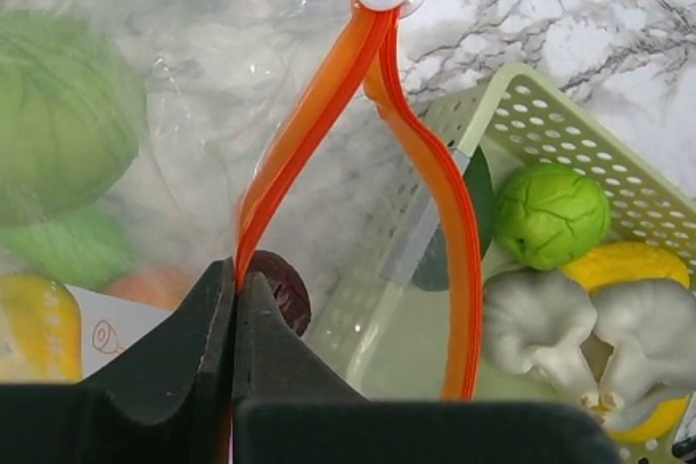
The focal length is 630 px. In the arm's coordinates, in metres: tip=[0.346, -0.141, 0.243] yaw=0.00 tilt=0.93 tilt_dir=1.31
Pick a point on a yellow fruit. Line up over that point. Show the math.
Yellow fruit: pixel (13, 332)
Where the gripper would land: (122, 246)
Error right in the picture ≈ -0.056 m
Error up in the picture ≈ -0.043 m
Picture right, in the arm's axes = (cos(yaw), sin(yaw)) = (cos(0.00), sin(0.00)) = (1.000, 0.000)
Picture up, in the arm's axes = (-sin(yaw), cos(yaw)) = (0.000, 1.000)
Move = error right · picture right + error up · picture up = -0.056 · (1.000, 0.000) + (-0.043) · (0.000, 1.000) = (-0.056, -0.043) m
Target = tip + move = (0.346, -0.141) + (-0.056, -0.043) = (0.290, -0.184) m
Length of the move = √((-0.056)² + (-0.043)²) = 0.071 m
Lined up before moving (within 0.02 m)? 0.071 ≥ 0.02, so no
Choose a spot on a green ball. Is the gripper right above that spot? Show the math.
Green ball: pixel (551, 209)
Where the gripper would land: (122, 246)
Error right in the picture ≈ 0.255 m
Error up in the picture ≈ 0.021 m
Picture right, in the arm's axes = (cos(yaw), sin(yaw)) = (cos(0.00), sin(0.00)) = (1.000, 0.000)
Picture up, in the arm's axes = (-sin(yaw), cos(yaw)) = (0.000, 1.000)
Move = error right · picture right + error up · picture up = 0.255 · (1.000, 0.000) + 0.021 · (0.000, 1.000) = (0.255, 0.021) m
Target = tip + move = (0.346, -0.141) + (0.255, 0.021) = (0.601, -0.120) m
Length of the move = √(0.255² + 0.021²) = 0.256 m
Lined up (within 0.02 m)? 0.256 ≥ 0.02, so no
